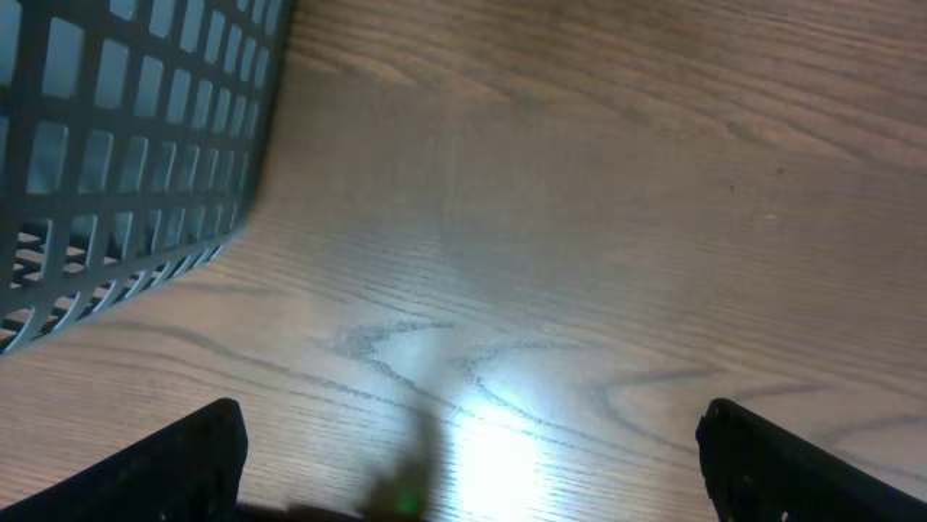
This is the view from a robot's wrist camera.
Distance from the fingertips to the basket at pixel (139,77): 20.7 cm.
